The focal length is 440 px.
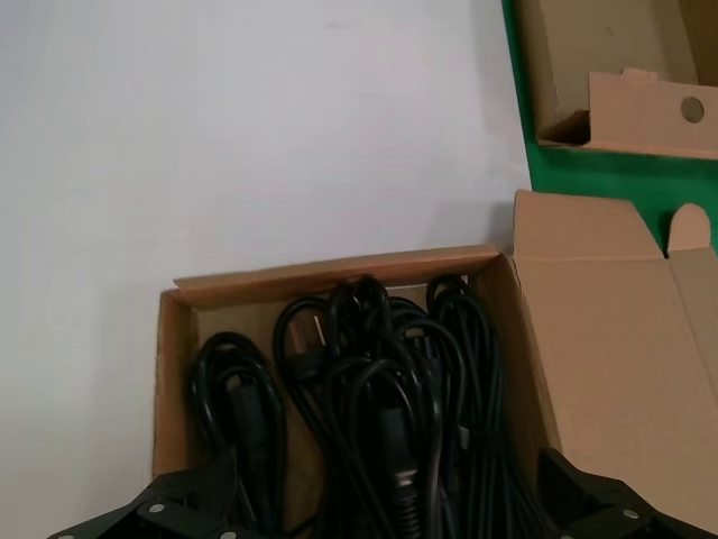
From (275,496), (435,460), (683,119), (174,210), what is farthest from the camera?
(683,119)

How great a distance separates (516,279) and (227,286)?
6.20 inches

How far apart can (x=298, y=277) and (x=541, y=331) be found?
0.449 feet

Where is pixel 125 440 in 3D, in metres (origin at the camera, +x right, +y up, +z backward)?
(-0.126, -0.090, -0.233)

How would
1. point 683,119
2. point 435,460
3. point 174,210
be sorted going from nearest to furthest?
point 435,460
point 174,210
point 683,119

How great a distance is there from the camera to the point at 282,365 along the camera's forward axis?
248mm

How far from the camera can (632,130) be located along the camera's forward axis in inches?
11.50

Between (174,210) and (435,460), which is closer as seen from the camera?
(435,460)

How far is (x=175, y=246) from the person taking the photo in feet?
0.86

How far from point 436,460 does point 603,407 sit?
4.68 inches

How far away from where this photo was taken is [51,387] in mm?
231

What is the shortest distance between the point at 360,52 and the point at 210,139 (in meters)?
0.13

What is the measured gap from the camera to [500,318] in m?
0.26

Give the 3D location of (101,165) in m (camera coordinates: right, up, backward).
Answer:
(-0.157, 0.065, -0.263)

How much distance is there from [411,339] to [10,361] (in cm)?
21.5

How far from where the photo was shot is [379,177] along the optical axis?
299 mm

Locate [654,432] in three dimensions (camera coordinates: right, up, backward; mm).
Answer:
(182, -99, -270)

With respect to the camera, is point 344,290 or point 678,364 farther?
point 678,364

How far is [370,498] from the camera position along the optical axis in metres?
0.20

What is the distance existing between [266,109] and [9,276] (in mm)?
180

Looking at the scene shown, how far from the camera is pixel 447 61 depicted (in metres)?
0.34

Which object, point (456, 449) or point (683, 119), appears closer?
point (456, 449)

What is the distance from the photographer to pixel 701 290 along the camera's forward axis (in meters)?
0.34
